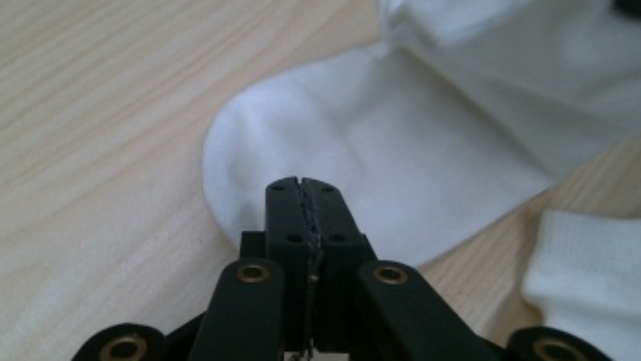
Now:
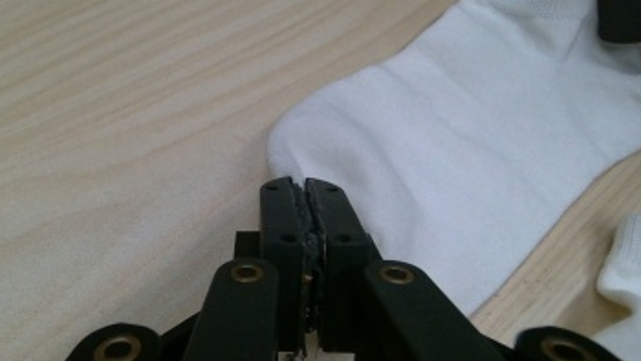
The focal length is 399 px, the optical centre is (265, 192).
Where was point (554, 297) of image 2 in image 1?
[476, 308]
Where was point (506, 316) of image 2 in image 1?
hidden
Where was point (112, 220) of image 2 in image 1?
[24, 285]
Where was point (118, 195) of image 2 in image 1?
[29, 258]
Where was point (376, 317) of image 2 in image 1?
on the gripper
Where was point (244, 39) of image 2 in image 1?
[154, 78]
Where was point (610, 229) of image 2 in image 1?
[534, 229]
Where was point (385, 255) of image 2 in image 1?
hidden
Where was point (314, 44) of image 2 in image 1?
[225, 74]
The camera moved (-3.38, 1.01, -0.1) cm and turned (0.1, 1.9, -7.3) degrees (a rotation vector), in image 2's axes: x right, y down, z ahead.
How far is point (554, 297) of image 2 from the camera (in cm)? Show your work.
In image 1: (476, 308)
Lens distortion: small
Without the rotation = (476, 308) rotated by (-0.1, -1.9, 7.3) degrees = (443, 332)
Shift in x = 443 - 554 = -111 px
Pixels from centre = 443 - 265 = 178 px
Depth = (focal length * move right - pixels from centre * move ahead) / shift = (399 * (-3.38) - 178 * (-0.1)) / (-111) = (-1348.62 - (-17.8)) / (-111) = -1330.82 / (-111) = 12.0 cm
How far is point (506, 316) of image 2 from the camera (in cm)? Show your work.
In image 1: hidden, so can't triangulate
Depth by eye ~ 11.6 cm
